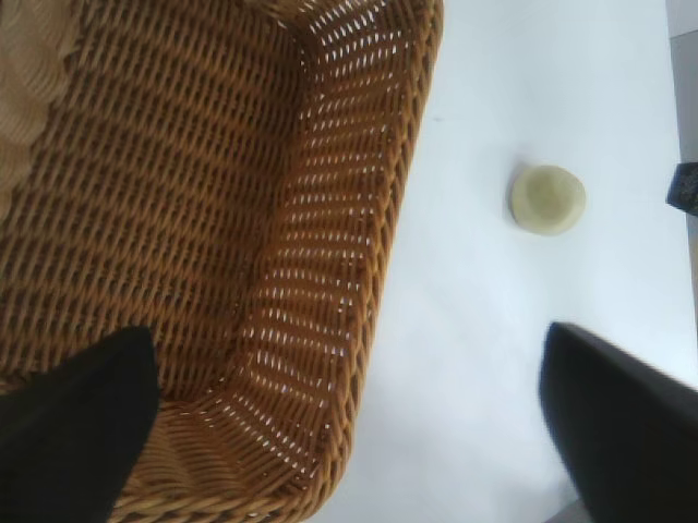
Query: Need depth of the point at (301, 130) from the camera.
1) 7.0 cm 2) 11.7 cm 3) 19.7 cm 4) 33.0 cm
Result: 4) 33.0 cm
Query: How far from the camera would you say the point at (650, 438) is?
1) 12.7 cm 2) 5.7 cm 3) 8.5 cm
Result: 3) 8.5 cm
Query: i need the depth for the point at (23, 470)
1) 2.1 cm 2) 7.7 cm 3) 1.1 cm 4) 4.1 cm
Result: 2) 7.7 cm
